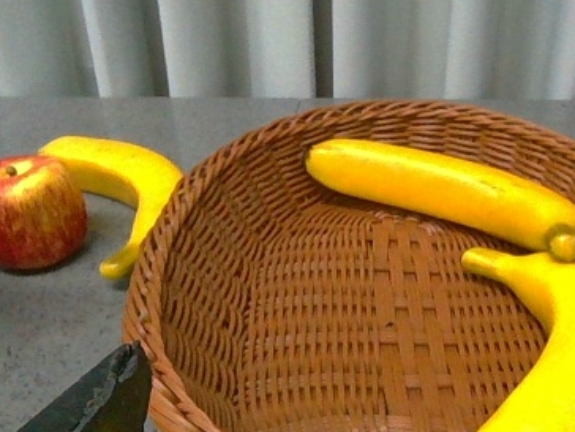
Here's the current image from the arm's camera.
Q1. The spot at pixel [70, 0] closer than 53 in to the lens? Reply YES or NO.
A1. YES

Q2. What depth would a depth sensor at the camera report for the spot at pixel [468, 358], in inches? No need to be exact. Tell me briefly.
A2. Approximately 12 in.

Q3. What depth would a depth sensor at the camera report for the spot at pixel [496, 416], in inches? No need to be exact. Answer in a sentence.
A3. The depth is 9 in.

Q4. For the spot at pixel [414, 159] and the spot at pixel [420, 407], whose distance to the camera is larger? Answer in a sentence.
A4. I think the spot at pixel [414, 159].

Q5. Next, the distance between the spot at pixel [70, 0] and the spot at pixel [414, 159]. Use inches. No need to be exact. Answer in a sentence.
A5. They're about 18 in apart.

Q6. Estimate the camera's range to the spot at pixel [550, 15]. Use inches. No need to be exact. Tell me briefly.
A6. Depth: 24 in.

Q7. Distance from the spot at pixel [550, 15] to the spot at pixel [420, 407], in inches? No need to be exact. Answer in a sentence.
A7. It's about 19 in.

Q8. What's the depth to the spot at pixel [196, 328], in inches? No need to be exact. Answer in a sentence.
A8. The spot at pixel [196, 328] sits about 12 in away.

